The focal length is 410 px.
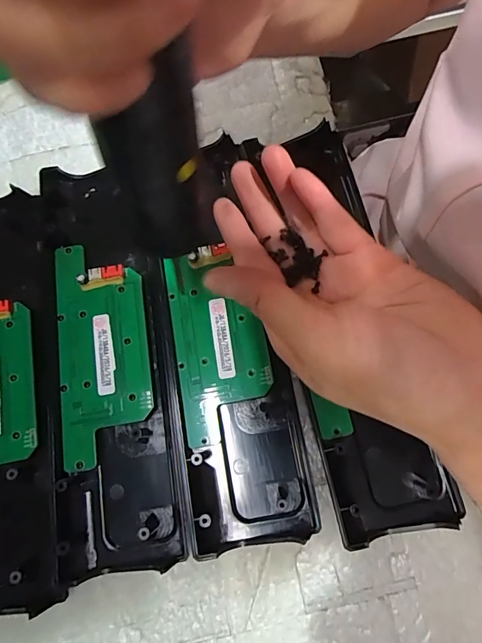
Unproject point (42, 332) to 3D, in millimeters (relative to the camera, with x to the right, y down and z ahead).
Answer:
(-124, 7, 255)

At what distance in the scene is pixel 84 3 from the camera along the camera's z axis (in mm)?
79

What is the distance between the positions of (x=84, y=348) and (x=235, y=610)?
170mm

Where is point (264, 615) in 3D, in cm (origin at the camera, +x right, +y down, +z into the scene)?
(1.3, 15.7, 21.8)

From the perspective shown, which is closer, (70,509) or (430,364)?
(430,364)

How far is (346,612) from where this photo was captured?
0.713 ft

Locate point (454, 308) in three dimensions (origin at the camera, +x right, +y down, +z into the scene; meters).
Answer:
(0.086, -0.005, 0.164)

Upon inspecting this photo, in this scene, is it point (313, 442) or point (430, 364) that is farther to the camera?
point (313, 442)

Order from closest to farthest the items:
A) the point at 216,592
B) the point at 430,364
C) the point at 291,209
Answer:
the point at 430,364 → the point at 291,209 → the point at 216,592

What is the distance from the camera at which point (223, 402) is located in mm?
237

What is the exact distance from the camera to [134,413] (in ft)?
0.780

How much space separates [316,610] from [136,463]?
12.6 centimetres

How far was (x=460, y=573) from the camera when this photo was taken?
0.715 ft

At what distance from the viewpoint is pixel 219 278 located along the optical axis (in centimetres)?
17.0

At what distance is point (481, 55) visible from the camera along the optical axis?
148 millimetres

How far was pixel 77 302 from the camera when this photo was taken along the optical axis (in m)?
0.256

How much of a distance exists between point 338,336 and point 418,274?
0.054 m

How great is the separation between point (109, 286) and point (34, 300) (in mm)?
52

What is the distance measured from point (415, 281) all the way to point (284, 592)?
0.178 meters

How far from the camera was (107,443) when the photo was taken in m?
0.240

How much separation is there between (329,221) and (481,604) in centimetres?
21.5

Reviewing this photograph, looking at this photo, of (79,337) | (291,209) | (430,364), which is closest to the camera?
(430,364)
